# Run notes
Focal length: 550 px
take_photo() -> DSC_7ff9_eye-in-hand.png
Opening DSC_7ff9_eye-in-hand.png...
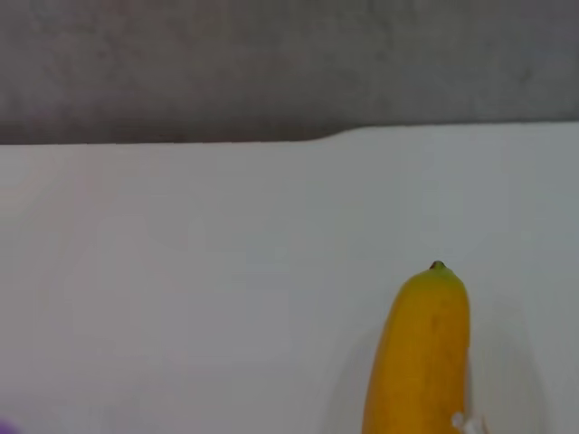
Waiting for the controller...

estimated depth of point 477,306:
14 inches
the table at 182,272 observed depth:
15 inches
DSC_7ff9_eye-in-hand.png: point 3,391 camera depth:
14 inches
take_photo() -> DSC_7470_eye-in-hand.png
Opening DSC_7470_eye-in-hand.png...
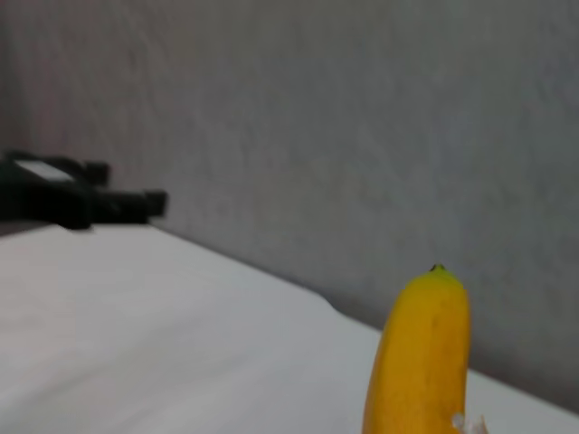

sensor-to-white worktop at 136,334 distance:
23 inches
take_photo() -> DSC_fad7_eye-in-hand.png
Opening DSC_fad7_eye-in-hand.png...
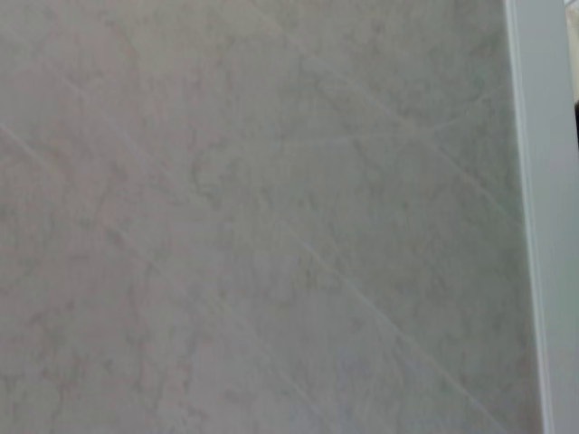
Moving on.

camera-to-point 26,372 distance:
18 inches
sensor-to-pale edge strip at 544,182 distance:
19 inches
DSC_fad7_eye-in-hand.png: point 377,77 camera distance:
20 inches
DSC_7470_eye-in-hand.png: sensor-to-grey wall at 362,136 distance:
24 inches
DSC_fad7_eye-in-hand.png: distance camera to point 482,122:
20 inches
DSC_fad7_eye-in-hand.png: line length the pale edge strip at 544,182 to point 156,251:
14 inches
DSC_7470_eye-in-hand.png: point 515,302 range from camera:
21 inches
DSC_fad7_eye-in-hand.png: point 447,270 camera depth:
19 inches
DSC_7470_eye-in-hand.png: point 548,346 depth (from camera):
21 inches
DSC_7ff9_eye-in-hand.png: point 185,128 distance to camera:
20 inches
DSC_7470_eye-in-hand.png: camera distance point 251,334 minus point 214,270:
-5 inches
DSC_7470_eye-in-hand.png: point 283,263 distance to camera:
29 inches
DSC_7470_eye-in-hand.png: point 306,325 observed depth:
25 inches
